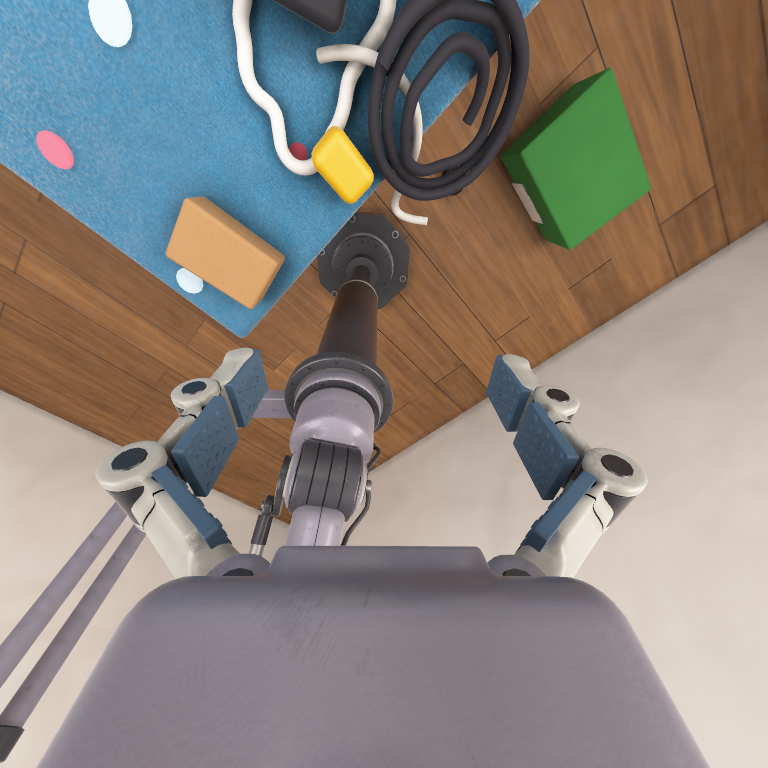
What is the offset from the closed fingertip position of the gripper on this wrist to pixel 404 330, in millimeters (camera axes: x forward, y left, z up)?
(1232, -98, 242)

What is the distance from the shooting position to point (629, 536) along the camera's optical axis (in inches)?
33.86

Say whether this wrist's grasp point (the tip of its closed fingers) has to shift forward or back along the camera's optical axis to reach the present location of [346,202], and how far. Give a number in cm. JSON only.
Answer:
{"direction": "forward", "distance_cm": 24.7}

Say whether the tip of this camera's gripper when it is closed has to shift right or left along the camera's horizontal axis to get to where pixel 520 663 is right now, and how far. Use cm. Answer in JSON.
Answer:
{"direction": "right", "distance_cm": 2.0}

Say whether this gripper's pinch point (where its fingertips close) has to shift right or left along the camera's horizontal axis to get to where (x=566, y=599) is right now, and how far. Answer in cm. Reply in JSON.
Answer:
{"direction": "right", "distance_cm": 3.0}

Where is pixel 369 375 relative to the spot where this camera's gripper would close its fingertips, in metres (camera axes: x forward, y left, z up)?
(0.292, 0.019, 0.006)

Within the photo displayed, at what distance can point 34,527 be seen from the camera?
4.455 ft

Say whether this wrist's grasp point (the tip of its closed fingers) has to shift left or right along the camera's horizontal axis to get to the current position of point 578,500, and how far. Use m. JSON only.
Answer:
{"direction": "right", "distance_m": 0.051}

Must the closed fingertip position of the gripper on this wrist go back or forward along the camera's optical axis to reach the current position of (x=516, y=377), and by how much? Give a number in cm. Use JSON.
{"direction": "back", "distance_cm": 2.0}

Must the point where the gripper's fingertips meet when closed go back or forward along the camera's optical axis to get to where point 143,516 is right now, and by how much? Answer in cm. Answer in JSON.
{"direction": "back", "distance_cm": 6.6}

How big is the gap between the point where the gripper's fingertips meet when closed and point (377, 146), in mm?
353

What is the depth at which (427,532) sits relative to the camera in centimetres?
135.6

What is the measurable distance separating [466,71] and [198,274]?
0.424 m

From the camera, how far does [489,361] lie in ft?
4.840

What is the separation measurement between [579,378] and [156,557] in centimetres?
233.1

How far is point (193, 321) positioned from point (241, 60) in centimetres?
123.0

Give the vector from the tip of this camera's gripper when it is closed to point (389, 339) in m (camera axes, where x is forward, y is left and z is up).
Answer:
(1.258, -0.028, 0.204)

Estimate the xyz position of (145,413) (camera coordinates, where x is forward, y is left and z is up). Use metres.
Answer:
(1.643, 1.325, -0.164)

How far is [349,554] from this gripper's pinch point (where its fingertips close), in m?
0.095

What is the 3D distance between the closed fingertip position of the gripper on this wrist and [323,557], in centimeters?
9.6
